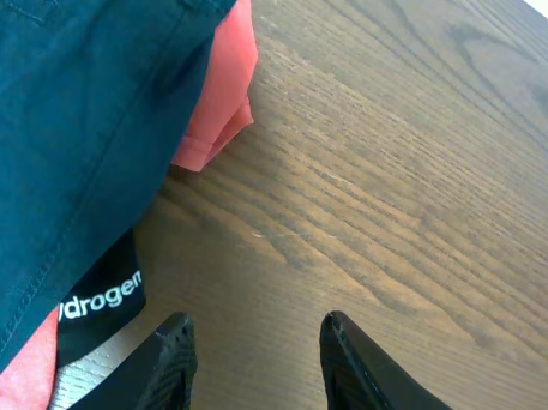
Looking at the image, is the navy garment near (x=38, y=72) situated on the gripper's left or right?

I'm going with left.

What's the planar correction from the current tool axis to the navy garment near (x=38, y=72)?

Go 9.8 cm to the left and 4.6 cm up.

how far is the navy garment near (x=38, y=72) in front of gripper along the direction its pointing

10.7 cm ahead.

